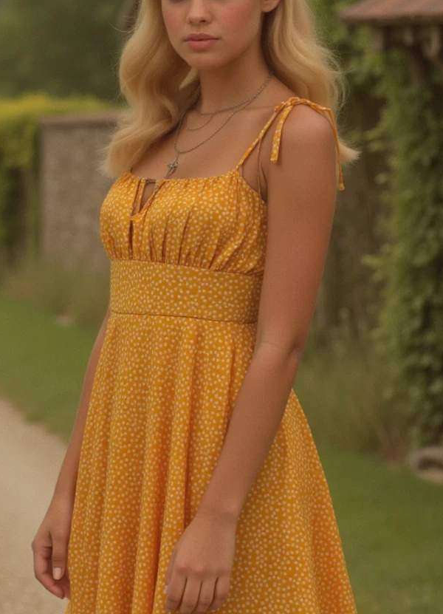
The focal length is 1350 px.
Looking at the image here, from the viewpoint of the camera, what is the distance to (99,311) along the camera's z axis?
1380 centimetres

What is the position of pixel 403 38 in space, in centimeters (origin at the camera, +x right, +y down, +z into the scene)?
(89, -131, 655)

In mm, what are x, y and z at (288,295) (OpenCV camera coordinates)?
(108, -18, 2180)

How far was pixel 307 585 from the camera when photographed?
2.28m

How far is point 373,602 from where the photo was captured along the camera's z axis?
15.7 ft

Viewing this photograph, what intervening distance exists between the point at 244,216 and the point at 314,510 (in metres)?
0.54

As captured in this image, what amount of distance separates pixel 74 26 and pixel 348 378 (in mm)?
47976

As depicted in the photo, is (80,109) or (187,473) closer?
(187,473)

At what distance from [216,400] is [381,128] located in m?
5.48

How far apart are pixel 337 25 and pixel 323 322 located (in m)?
2.13

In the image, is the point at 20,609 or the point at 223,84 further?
the point at 20,609

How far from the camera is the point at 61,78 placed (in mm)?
53493

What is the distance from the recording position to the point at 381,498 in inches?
246

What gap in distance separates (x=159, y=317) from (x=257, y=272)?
19cm

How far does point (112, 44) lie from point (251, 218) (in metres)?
52.3

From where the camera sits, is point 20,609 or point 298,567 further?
point 20,609

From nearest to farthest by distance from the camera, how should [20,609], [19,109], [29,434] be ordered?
1. [20,609]
2. [29,434]
3. [19,109]

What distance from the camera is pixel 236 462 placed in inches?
85.0

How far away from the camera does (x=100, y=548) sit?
2397mm

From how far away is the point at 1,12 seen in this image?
5735cm

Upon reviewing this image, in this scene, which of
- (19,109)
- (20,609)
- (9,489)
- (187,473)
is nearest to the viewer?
(187,473)

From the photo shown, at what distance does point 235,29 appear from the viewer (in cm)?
231

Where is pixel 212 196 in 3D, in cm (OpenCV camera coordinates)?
(-2, -19, 226)
